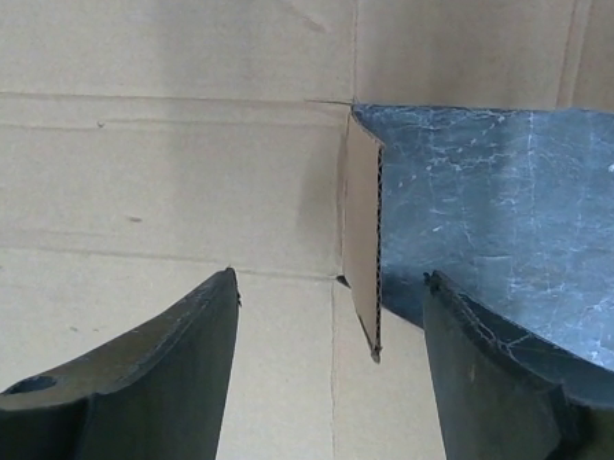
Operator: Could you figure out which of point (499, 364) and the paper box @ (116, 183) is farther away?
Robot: the paper box @ (116, 183)
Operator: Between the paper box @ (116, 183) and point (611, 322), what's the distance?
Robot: roughly 18.1 centimetres
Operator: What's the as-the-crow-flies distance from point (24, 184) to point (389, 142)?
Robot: roughly 13.3 centimetres
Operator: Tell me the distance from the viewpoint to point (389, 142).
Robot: roughly 16.8 centimetres
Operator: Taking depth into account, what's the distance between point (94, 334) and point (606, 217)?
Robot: roughly 19.8 centimetres
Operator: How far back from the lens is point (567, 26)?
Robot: roughly 14.4 centimetres
